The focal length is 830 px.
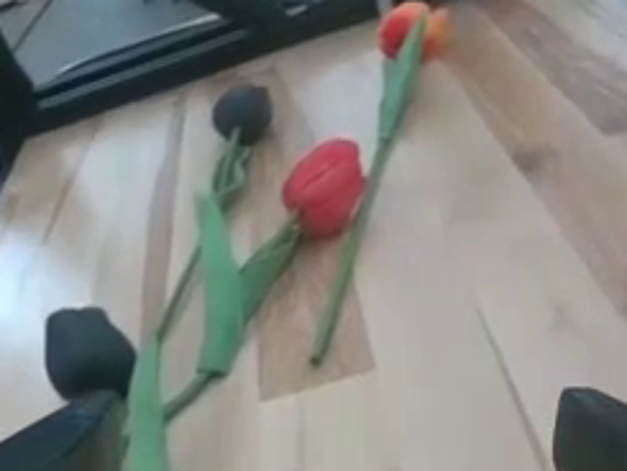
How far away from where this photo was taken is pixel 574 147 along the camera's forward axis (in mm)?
404

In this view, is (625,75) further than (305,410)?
Yes

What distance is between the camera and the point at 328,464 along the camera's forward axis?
0.906 feet

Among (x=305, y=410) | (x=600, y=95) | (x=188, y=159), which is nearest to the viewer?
(x=305, y=410)

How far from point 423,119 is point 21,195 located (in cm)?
28.4

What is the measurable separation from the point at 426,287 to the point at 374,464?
94 millimetres

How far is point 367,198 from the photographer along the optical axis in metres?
0.414

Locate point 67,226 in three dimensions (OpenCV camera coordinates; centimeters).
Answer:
(-15.2, -0.5, 50.6)

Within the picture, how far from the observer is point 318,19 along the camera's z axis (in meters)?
0.656

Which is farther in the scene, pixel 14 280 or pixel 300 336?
pixel 14 280

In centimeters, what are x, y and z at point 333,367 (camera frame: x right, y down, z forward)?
(0.7, 5.1, 31.8)

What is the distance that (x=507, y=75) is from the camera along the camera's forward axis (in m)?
0.494

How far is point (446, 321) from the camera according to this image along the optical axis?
1.059ft

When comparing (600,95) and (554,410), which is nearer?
(554,410)

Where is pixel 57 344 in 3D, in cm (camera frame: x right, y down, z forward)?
(-10.3, 4.4, 32.7)

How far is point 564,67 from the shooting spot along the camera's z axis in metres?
0.477

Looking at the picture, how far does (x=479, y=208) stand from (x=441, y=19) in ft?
0.718

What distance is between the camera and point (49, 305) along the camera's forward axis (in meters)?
0.427

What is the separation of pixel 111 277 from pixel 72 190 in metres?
0.143

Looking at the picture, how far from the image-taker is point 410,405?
0.289 m

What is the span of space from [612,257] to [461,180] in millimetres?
99

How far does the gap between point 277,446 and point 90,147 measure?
1.246ft

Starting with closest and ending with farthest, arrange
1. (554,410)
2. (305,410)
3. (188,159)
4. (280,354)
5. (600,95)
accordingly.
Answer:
(554,410), (305,410), (280,354), (600,95), (188,159)
